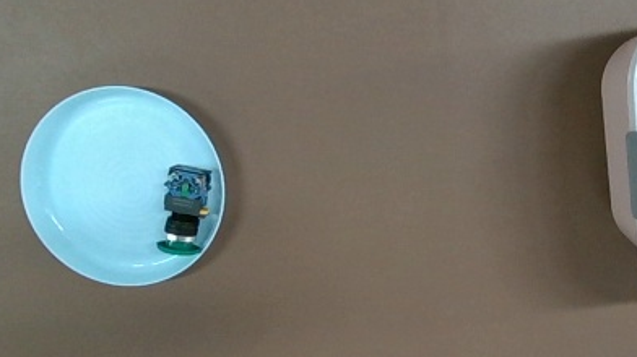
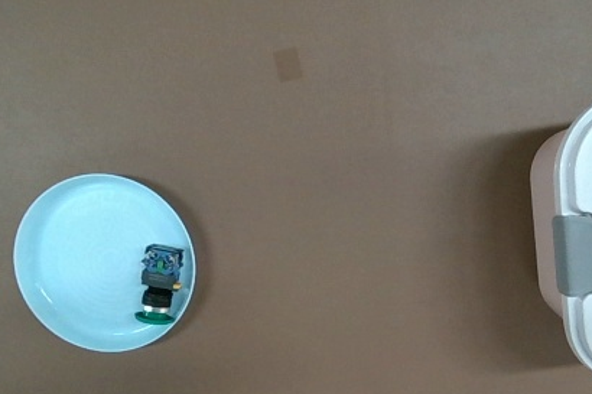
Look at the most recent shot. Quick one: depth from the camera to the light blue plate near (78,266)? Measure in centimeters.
About 58.9 cm

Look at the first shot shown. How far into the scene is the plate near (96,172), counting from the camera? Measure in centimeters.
About 58.6 cm

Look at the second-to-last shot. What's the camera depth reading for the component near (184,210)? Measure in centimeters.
About 56.1 cm

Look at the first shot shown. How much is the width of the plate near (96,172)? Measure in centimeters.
About 18.7 cm

